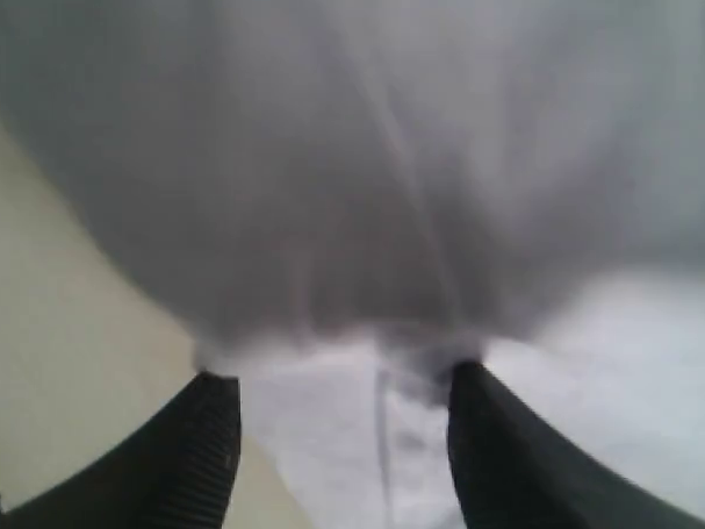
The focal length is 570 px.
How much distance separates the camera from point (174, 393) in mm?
143

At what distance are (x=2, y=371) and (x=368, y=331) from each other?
0.092 metres

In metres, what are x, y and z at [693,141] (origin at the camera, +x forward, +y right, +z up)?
(0.113, 0.066, 0.024)

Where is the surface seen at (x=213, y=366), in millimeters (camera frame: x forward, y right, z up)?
(140, -34, -25)

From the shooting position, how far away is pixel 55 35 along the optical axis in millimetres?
113

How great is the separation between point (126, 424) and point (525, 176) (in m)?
0.114

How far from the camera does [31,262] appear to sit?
13.2cm

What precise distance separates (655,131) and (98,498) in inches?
4.43

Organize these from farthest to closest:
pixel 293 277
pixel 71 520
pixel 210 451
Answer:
pixel 293 277
pixel 210 451
pixel 71 520

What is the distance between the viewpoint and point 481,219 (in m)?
0.120

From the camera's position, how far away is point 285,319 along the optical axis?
0.133 metres

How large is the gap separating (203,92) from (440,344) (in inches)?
2.97

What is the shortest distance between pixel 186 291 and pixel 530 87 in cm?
8.6

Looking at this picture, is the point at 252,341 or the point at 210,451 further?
the point at 252,341

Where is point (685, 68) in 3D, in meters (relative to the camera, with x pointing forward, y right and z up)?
(0.108, 0.062, 0.037)

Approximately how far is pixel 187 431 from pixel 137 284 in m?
0.055

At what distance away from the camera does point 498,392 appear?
10.3 cm

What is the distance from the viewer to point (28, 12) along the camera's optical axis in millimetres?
112

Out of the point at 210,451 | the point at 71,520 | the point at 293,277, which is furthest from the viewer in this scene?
the point at 293,277

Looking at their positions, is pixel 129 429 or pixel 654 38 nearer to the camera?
pixel 654 38

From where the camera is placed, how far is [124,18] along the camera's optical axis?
0.111m

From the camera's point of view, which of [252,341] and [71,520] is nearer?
[71,520]

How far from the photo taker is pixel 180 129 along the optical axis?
0.388ft
